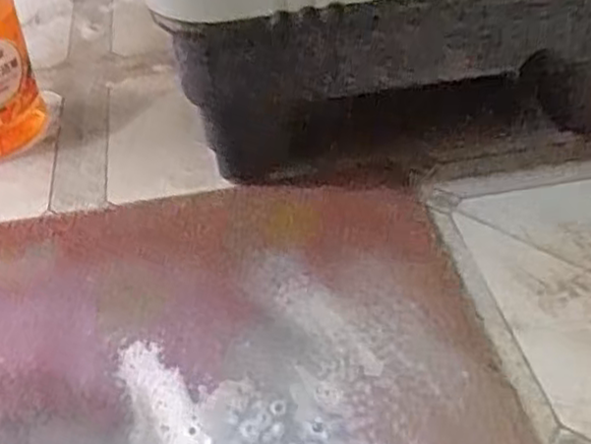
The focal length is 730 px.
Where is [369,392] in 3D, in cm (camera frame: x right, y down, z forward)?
(5.0, 11.7, 51.4)

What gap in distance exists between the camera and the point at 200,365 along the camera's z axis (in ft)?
1.757

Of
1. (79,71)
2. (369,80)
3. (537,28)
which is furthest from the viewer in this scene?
(79,71)

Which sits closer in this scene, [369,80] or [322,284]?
[322,284]

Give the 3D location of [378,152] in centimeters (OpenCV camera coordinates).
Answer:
(8.9, -7.6, 80.9)

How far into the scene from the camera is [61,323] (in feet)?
1.887

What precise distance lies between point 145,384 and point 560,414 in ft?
0.919

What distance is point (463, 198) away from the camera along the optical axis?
675mm

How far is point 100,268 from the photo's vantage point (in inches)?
24.58

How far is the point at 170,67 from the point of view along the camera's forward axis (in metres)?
0.877

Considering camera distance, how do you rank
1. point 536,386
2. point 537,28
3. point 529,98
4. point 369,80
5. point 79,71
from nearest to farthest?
point 536,386 → point 537,28 → point 369,80 → point 529,98 → point 79,71

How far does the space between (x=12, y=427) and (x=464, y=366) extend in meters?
0.320

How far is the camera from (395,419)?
495mm

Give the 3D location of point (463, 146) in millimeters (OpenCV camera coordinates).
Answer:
(181, -82, 813)

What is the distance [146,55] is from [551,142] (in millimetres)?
512

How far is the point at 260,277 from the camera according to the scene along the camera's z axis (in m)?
0.609

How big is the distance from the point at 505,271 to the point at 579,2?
213mm

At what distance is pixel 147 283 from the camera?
0.605m

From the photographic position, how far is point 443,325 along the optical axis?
1.812ft

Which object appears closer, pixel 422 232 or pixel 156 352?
pixel 156 352

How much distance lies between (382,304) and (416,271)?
44 mm

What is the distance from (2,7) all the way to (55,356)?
384 mm
